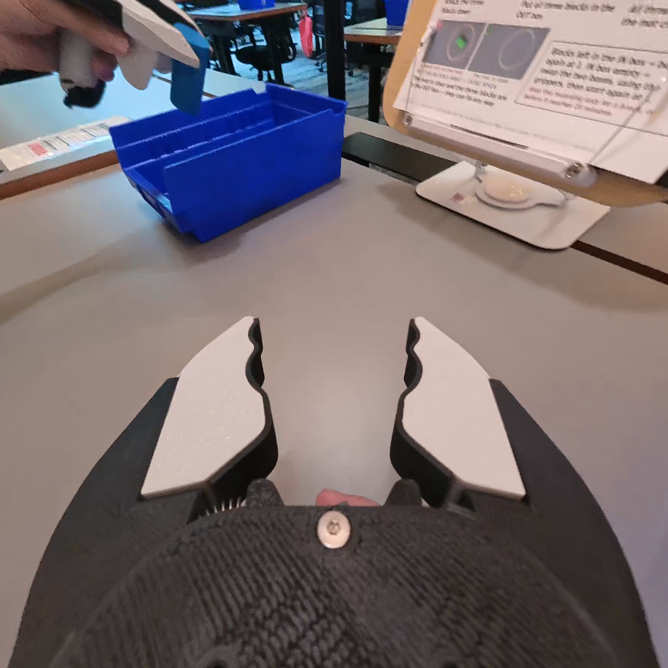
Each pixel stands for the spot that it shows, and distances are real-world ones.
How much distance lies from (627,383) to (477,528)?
0.28 m

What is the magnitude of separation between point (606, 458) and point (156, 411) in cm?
27.9

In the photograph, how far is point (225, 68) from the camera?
3195 millimetres

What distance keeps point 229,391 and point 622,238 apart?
1.575 feet

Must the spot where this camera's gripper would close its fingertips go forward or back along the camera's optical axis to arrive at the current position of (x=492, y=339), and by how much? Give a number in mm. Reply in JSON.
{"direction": "forward", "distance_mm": 121}

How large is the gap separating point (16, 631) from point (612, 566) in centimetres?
29.0

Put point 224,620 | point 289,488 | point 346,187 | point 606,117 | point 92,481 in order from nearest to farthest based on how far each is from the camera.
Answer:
point 224,620, point 92,481, point 289,488, point 606,117, point 346,187

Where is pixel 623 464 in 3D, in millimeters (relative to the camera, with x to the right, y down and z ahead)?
(202, 91, 195)

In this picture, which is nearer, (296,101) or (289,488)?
(289,488)

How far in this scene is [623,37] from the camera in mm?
219

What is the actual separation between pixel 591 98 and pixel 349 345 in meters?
0.29

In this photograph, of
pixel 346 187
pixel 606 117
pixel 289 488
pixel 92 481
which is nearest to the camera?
pixel 92 481

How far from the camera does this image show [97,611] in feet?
0.14

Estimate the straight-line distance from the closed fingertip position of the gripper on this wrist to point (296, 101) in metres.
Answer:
0.51

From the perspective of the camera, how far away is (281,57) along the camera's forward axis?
2927mm

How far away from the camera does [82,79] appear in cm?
27.7

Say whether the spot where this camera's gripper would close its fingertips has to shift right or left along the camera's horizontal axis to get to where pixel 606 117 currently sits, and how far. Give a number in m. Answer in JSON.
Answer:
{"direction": "right", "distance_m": 0.223}

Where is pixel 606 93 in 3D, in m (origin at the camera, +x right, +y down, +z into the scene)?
(0.222, -0.196, 0.228)

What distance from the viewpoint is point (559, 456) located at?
67 millimetres

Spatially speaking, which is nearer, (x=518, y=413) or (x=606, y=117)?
(x=518, y=413)

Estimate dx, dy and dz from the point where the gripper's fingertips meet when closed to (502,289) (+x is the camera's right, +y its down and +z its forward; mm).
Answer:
(182, -41, 159)

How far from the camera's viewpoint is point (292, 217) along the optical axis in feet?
1.37

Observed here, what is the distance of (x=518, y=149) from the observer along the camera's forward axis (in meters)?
0.26

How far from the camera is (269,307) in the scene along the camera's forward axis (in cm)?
30.9

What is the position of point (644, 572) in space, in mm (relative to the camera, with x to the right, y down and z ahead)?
(178, 137, 161)

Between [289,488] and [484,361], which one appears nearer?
[289,488]

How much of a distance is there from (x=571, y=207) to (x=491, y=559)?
49.7 centimetres
